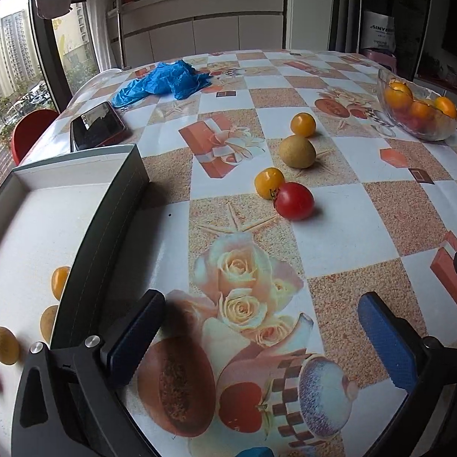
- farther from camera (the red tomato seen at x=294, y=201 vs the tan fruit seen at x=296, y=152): the tan fruit
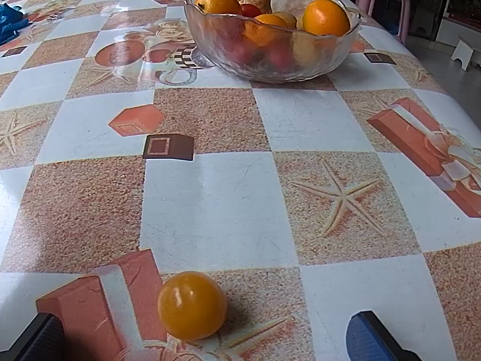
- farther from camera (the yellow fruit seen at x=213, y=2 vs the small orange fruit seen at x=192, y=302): the yellow fruit
